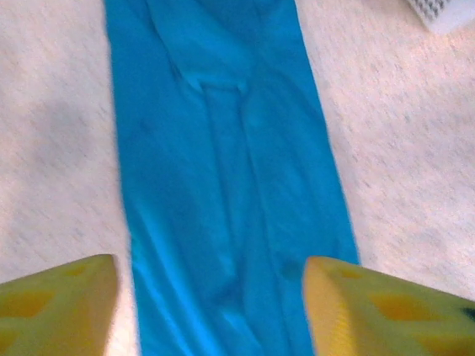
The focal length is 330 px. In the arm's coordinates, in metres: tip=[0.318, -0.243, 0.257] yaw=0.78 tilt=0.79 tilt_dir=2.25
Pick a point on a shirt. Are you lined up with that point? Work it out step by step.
Shirt: at (222, 137)
Going straight down, the gripper lands at: (186, 264)
Gap right in the image ≈ 0.037 m
Gap up in the image ≈ 0.137 m
Image right, in the arm's axes = (cos(yaw), sin(yaw)) = (cos(0.78), sin(0.78)) = (0.711, 0.703)
Image up, in the arm's axes = (-sin(yaw), cos(yaw)) = (-0.703, 0.711)
Move = gap right × image right + gap up × image up = 0.037 × (0.711, 0.703) + 0.137 × (-0.703, 0.711) = (-0.070, 0.123) m
New position = tip + move = (0.318, -0.243) + (-0.070, 0.123) = (0.248, -0.120) m
Distance to move = √((-0.070)² + 0.123²) = 0.142 m
Lined up (within 0.02 m)? 0.142 ≥ 0.02, so no
